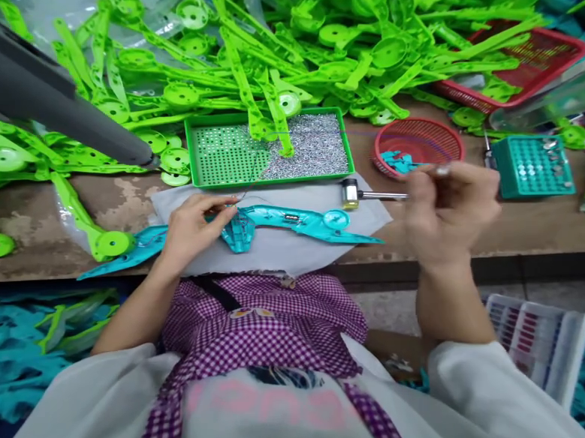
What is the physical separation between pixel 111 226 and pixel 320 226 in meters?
0.327

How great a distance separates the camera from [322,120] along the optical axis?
0.383 m

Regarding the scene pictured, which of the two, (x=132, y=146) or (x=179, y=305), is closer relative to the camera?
(x=132, y=146)

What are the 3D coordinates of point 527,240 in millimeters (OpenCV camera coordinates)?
(402, 47, 458)

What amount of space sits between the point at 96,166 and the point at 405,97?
0.552 m

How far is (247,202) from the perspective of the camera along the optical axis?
37.1cm

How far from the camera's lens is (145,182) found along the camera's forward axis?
360 mm

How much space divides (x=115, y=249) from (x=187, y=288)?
18.6cm

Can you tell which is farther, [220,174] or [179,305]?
[179,305]

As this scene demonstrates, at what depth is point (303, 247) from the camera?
0.376 m

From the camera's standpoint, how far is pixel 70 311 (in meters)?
0.668

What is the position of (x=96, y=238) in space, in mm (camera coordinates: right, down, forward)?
(-281, 38, 318)

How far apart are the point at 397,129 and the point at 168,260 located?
0.444m

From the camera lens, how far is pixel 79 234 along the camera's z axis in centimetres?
32.1

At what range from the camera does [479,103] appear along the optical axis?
421 mm

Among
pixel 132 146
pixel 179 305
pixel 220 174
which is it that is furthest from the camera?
pixel 179 305

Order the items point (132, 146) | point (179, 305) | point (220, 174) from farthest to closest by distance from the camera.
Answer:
point (179, 305) → point (220, 174) → point (132, 146)

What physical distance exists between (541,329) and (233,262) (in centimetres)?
116.8

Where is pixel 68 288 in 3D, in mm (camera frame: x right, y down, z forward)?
(-674, 275, 665)

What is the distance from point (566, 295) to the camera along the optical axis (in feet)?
4.547

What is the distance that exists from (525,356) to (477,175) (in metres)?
1.239

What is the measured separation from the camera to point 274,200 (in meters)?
0.379

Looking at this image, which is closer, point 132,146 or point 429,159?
point 132,146
